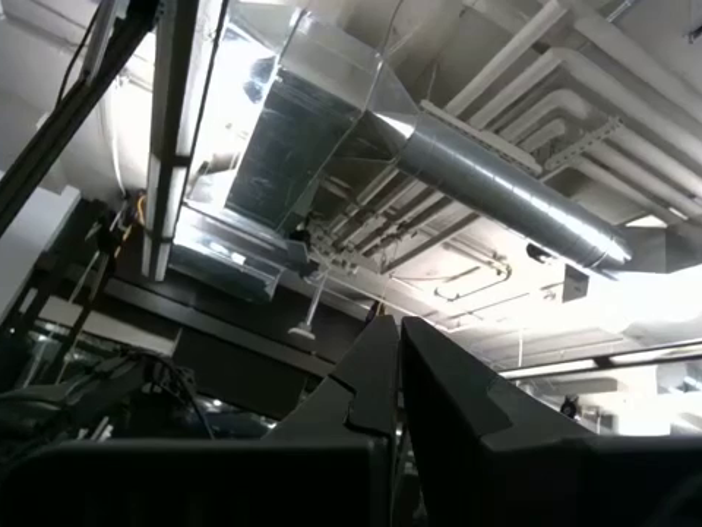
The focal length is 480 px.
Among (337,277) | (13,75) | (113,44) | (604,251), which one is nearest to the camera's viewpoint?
(113,44)

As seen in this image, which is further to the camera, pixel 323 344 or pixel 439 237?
pixel 323 344

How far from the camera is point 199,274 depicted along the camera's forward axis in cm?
433.8

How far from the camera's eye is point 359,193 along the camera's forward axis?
303.9 centimetres

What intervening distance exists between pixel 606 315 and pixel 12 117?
12.668 feet

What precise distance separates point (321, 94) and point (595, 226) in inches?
55.17

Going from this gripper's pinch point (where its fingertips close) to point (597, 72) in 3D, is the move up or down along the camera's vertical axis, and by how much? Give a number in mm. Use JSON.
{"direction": "up", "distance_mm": 757}

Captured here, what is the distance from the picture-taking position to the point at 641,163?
2.158m

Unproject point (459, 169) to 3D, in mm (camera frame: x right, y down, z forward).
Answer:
(461, -398, 2005)

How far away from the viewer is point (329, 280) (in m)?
4.212

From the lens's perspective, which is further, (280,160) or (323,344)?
(323,344)

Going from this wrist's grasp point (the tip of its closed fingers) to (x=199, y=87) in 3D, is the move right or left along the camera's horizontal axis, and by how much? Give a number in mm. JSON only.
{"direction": "left", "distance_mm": 654}

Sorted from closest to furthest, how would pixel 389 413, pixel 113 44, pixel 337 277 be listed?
pixel 389 413 → pixel 113 44 → pixel 337 277

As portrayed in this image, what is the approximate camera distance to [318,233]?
354.0cm

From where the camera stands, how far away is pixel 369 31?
2027 millimetres

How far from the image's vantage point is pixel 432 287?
3675 millimetres

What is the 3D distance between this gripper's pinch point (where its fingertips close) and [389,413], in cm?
4.5

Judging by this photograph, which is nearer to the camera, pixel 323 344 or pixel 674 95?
pixel 674 95

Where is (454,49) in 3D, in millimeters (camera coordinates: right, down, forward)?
(433, -897, 1982)

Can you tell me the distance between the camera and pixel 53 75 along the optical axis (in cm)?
270.0

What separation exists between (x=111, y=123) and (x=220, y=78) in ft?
4.096

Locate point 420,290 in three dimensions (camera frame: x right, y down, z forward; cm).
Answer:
(55.0, 21.3, 376.1)

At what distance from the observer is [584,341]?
139.96 inches

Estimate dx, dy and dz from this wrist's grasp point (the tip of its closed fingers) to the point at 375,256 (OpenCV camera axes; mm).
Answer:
(170, -68, 3487)

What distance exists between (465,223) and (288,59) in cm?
149.8

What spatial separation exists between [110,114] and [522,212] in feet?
8.322
